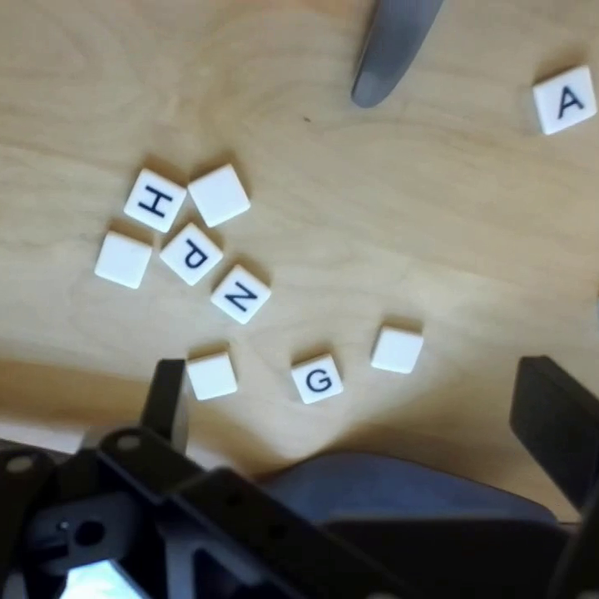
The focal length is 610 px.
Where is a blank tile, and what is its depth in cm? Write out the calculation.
Pixel: (122, 260)
Opposite edges: (100, 251), (145, 268)
Span in the image = sqrt((145 - 100)**2 + (268 - 251)**2) = 48 px
Actual span ~ 1.9 cm
Distance from the camera = focal length * actual span / span in the image = 610 * 1.9 / 48 = 24.1 cm
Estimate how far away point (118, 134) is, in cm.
22.6
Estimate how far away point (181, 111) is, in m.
0.224
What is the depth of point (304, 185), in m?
0.235
